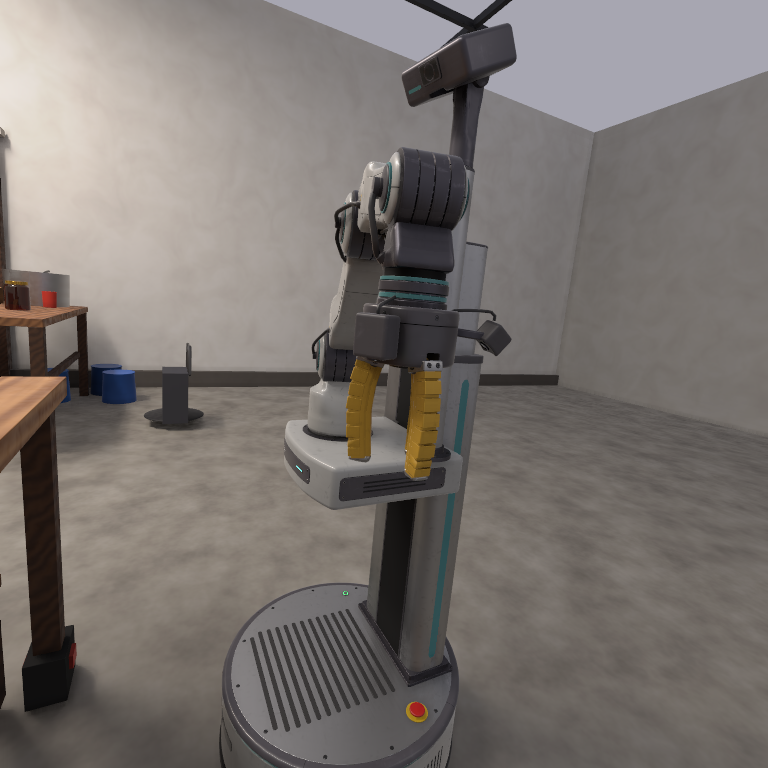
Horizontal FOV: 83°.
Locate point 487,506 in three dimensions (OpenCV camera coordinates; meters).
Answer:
(0.610, 0.722, 2.547)

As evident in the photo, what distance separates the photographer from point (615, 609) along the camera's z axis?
67.71 inches

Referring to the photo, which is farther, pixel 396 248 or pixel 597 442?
pixel 597 442

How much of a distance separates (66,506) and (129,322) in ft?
9.991

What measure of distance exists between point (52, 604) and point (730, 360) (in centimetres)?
675.6

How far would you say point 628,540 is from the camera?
90.18 inches

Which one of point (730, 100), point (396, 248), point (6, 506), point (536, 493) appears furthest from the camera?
point (730, 100)

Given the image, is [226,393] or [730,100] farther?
[730,100]

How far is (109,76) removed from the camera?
4.164 metres

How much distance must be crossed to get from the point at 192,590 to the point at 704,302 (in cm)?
659.5

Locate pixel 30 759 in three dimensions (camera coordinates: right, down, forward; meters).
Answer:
(-0.818, 0.869, 1.000)

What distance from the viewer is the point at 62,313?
3.109m

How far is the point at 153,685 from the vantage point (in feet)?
3.981

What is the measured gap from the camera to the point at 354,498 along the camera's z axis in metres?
0.754

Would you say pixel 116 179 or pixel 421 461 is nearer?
pixel 421 461

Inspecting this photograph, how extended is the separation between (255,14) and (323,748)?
6.111 m

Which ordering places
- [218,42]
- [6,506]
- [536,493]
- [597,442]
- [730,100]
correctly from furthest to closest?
[730,100] > [218,42] > [597,442] > [536,493] > [6,506]

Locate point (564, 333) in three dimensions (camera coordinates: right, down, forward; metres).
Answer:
(3.170, -0.887, 7.587)

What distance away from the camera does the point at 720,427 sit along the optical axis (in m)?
5.372

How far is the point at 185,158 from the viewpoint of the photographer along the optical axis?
180.11 inches

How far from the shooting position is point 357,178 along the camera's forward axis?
5445mm

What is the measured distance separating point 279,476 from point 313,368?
308.0cm

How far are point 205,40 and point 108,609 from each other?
5.313 meters
